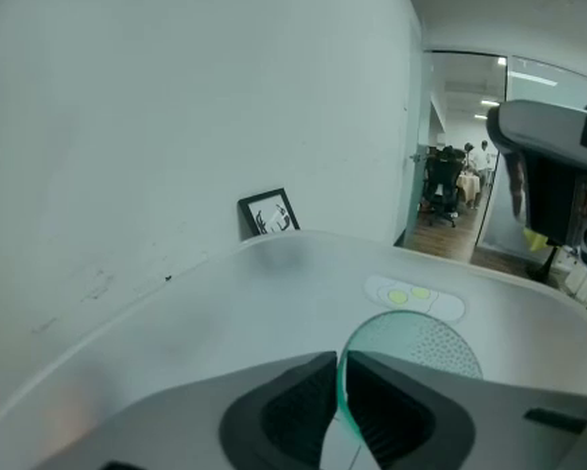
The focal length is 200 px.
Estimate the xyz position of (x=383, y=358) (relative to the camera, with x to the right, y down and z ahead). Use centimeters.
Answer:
(4.2, 6.1, 8.3)

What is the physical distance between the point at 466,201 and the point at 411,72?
200.2 centimetres

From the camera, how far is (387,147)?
3.595ft

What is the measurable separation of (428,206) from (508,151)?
2.595m

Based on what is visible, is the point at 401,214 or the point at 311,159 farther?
the point at 401,214

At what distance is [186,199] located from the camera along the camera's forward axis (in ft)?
1.288

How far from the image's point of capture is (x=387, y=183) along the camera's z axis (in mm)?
1224

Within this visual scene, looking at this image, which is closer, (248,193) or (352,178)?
(248,193)

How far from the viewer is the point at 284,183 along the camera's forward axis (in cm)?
57.6

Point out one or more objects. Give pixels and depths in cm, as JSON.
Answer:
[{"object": "translucent green cup", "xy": [426, 346], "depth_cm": 10.4}]

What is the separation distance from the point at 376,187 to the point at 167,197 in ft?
3.380

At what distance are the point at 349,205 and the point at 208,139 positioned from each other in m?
0.657

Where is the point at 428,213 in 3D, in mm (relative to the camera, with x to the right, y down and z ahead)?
(1696, -308, 2221)

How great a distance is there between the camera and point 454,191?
75.57 inches

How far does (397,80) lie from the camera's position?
103.1cm

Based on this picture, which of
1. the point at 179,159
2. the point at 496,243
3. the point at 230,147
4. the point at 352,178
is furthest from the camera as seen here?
the point at 496,243

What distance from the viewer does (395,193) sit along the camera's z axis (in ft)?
4.656

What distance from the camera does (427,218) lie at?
7.286ft
